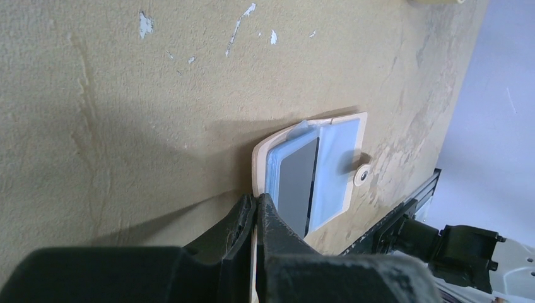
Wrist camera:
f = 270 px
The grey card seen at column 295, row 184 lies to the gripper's right.
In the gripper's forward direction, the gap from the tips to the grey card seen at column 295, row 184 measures 23 millimeters.
